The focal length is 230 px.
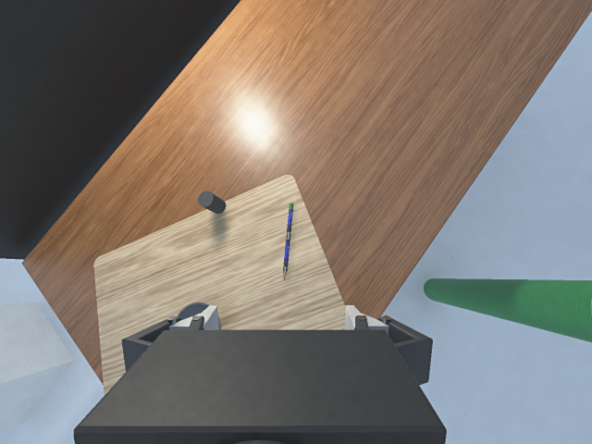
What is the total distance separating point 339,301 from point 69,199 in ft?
2.332

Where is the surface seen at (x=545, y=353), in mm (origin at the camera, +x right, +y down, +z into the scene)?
(887, 469, 804)

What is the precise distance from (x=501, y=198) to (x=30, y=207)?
154.3 cm

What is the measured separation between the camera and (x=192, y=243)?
0.463 m

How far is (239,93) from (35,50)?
35.8 centimetres

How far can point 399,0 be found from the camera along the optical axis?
50.0cm

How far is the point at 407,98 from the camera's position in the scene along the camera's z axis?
44.1cm

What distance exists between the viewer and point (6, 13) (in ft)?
1.195

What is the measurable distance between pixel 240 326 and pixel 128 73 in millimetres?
625

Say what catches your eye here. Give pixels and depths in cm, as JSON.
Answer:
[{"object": "pencil", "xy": [288, 240], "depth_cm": 41.5}, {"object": "cylinder", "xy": [211, 202], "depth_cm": 42.1}]

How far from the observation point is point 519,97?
15.67 inches

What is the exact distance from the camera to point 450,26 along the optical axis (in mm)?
459

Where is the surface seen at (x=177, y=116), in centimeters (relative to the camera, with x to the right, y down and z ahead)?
(-29.2, -26.1, 55.6)

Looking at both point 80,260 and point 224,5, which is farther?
point 224,5

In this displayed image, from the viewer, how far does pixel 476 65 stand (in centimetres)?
42.8

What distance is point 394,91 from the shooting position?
451 millimetres

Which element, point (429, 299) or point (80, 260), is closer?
point (80, 260)

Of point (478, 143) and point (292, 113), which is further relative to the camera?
point (292, 113)
